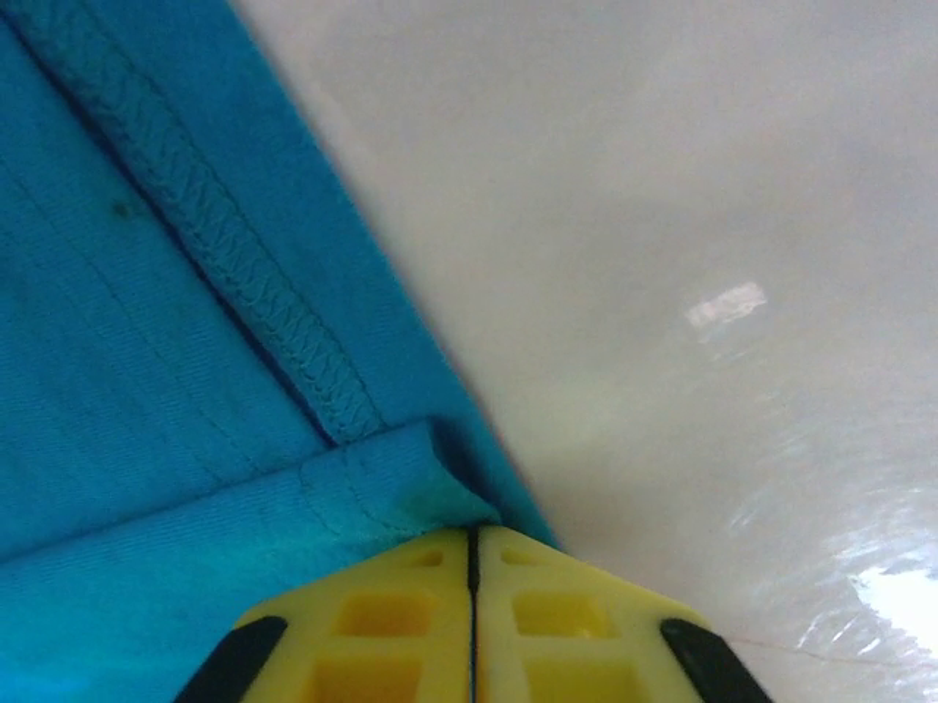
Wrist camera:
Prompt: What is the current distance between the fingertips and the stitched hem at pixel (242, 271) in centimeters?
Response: 5.7

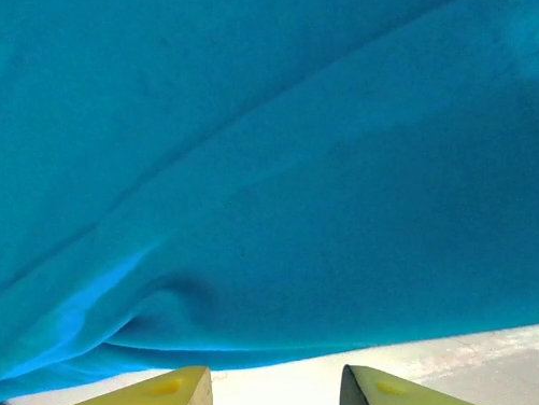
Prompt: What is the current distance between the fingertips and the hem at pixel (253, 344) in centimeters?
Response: 8.3

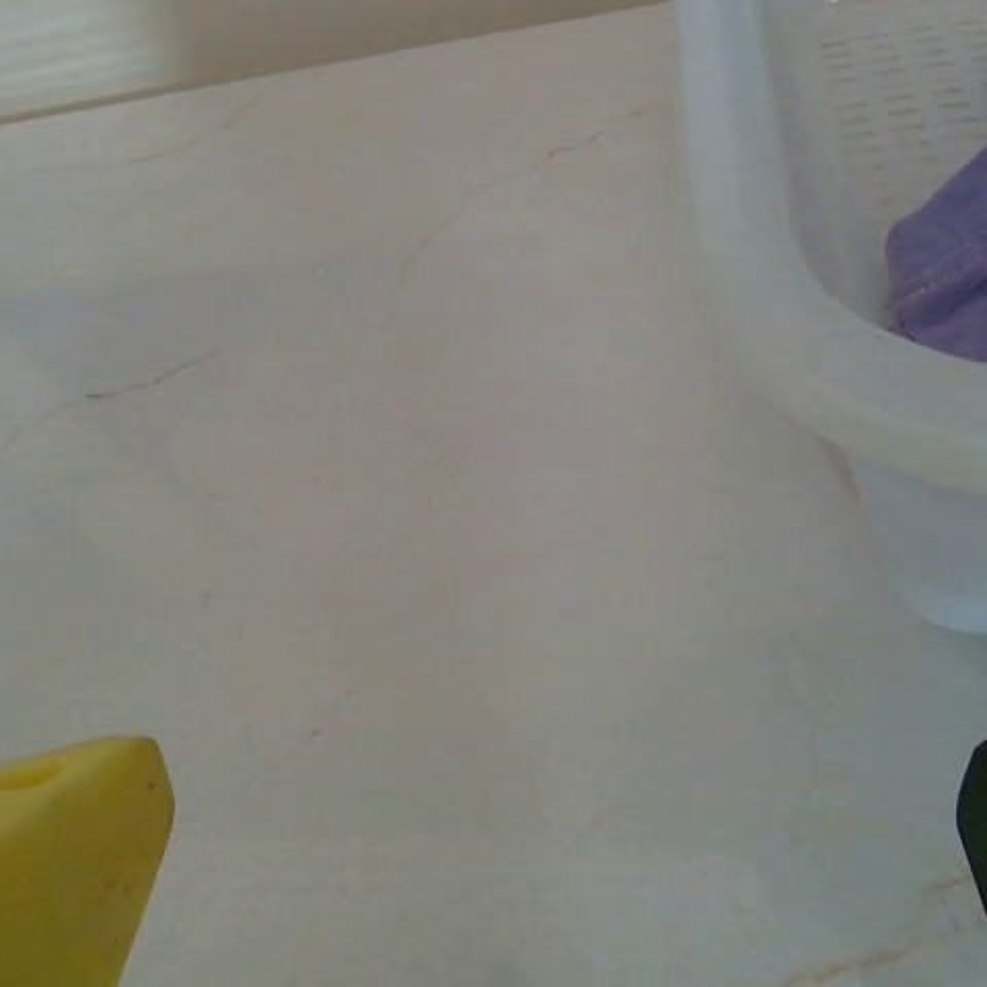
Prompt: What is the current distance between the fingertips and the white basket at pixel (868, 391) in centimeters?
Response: 5.5

